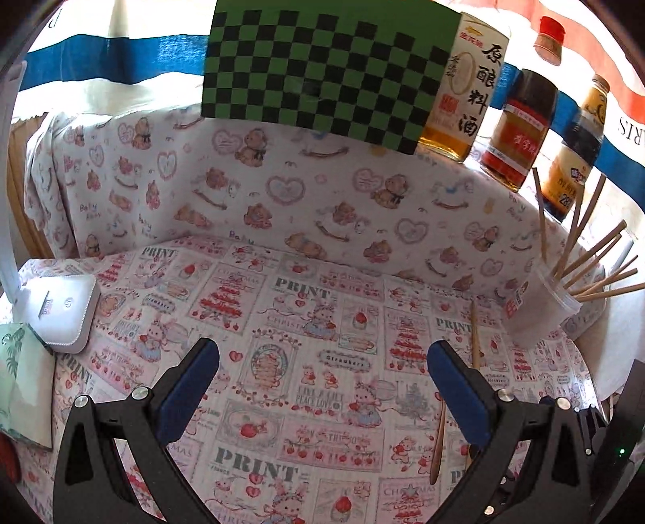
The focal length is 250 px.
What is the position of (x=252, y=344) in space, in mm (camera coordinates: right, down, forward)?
(-54, 60, 186)

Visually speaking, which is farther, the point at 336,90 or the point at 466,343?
the point at 466,343

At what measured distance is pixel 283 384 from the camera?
167mm

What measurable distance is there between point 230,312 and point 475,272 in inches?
11.24

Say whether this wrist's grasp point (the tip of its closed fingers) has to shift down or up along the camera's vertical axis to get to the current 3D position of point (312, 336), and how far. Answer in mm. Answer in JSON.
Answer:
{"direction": "down", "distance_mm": 22}

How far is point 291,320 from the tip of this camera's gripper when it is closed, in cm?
8.6

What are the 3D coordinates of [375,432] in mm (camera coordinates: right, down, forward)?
(40, 120, 151)

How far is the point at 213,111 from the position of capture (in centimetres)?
15.2

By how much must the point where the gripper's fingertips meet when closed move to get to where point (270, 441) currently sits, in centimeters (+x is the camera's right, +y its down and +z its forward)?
(-3.3, 7.9, 0.3)

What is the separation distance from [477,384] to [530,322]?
0.257m

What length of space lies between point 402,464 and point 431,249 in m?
0.215

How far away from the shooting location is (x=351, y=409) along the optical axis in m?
0.162

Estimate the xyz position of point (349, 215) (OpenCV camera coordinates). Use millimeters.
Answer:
(28, -53, 237)

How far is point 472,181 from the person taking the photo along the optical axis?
19.5cm

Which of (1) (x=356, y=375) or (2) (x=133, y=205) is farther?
(2) (x=133, y=205)

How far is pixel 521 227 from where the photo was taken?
217 mm

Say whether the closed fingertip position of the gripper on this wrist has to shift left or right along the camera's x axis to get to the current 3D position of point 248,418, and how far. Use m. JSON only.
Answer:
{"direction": "left", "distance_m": 0.049}

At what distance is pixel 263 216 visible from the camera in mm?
242

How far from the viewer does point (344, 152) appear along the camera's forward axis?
193 mm

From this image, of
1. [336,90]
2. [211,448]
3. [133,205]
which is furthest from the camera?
[133,205]

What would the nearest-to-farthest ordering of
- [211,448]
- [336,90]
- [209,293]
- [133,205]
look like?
1. [211,448]
2. [336,90]
3. [209,293]
4. [133,205]

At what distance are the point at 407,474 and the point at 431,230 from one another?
8.93 inches

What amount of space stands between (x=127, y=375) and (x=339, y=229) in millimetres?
236

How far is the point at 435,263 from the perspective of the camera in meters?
0.268

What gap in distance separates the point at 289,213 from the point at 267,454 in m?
0.209

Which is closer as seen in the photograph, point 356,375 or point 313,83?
point 313,83

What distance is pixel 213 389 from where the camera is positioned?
150 mm
